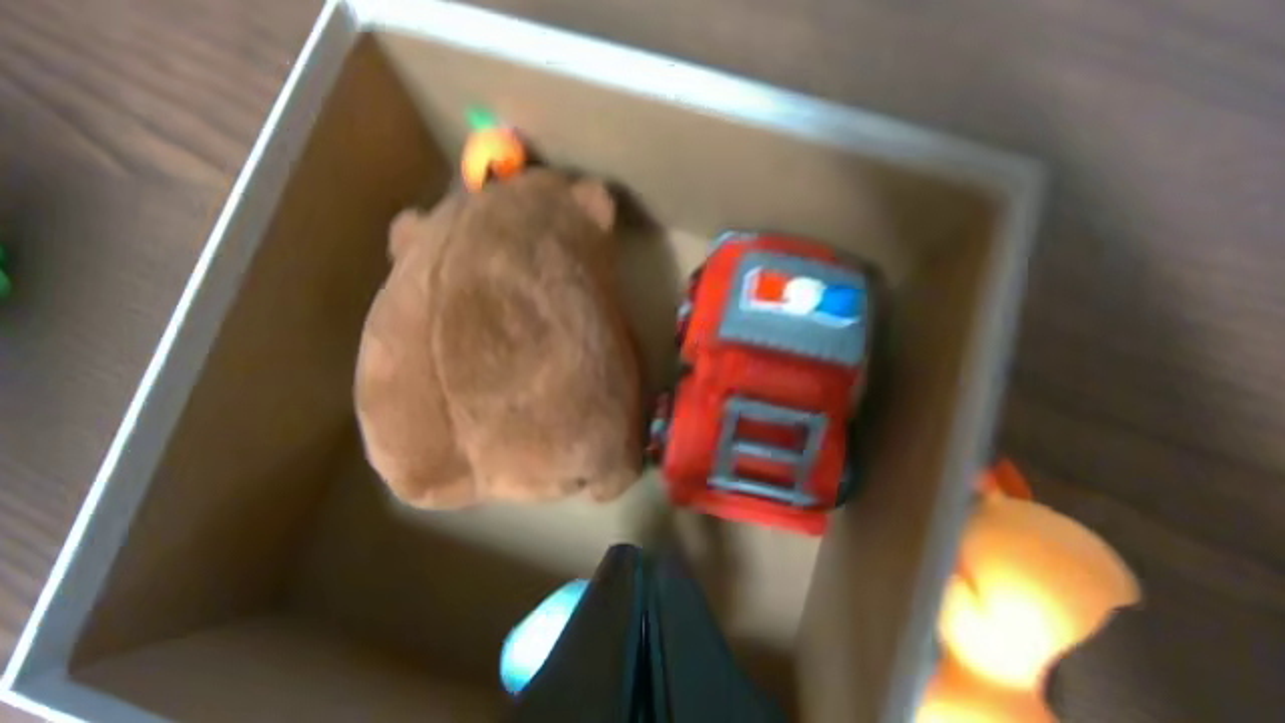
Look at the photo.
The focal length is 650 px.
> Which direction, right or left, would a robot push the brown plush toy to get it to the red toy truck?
right
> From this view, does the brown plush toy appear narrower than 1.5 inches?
no
